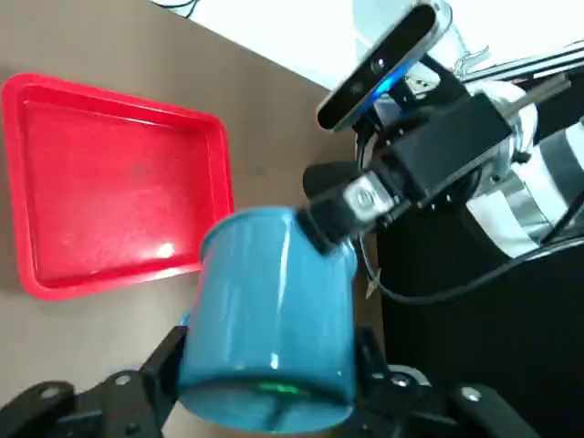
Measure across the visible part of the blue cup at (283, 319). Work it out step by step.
Actual size ~ 6.1 cm
Edges: (191, 319), (353, 320)
Size in the image = sqrt((353 - 191)**2 + (320 - 319)**2) = 162 px
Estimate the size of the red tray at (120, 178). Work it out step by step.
Actual size ~ 31.3 cm
Edges: (11, 189), (228, 168)
Size in the image = sqrt((228 - 11)**2 + (189 - 168)**2) = 218 px
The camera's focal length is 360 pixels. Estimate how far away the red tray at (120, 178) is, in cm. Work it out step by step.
Distance = focal length * actual size / size in the image = 360 * 31.3 / 218 = 51.7 cm
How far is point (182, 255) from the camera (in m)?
0.579
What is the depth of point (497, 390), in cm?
100.8
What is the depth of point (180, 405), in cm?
55.8
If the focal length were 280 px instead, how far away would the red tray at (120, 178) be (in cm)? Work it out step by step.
Distance = focal length * actual size / size in the image = 280 * 31.3 / 218 = 40.2 cm
